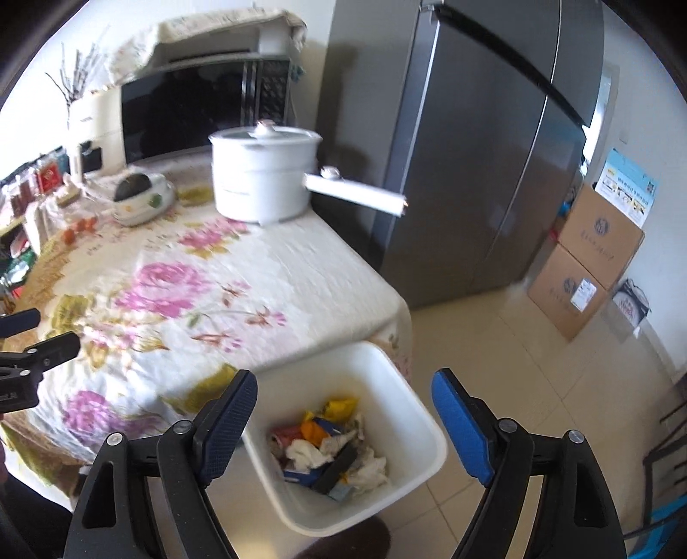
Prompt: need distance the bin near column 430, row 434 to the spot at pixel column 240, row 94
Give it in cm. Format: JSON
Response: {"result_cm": 79.5}

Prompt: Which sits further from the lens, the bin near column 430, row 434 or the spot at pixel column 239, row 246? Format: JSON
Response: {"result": "spot at pixel column 239, row 246"}

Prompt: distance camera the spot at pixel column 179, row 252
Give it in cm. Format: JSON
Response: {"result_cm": 40.9}

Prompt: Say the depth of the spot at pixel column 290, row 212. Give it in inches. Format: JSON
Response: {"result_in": 20.5}

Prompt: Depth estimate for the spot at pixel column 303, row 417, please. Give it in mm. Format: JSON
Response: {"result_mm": 457}

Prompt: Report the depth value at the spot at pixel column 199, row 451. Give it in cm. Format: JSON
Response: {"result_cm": 6.3}

